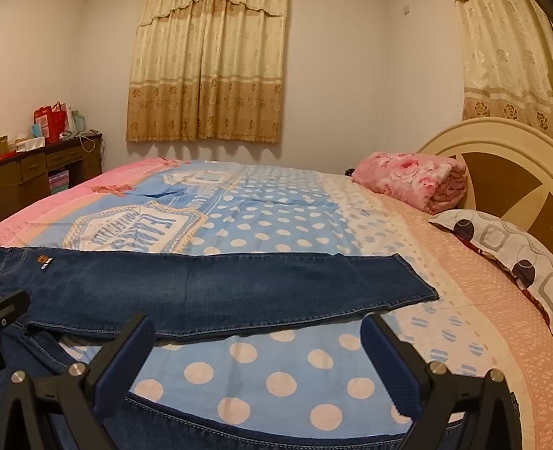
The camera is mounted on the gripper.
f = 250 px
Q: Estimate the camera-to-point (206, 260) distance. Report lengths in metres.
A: 0.419 m
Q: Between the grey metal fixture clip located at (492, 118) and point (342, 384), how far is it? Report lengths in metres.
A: not in view
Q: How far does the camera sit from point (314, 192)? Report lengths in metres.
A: 0.957 m
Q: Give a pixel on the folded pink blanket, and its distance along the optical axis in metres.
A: (412, 180), 0.979 m
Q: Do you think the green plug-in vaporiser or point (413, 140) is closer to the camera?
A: green plug-in vaporiser not visible
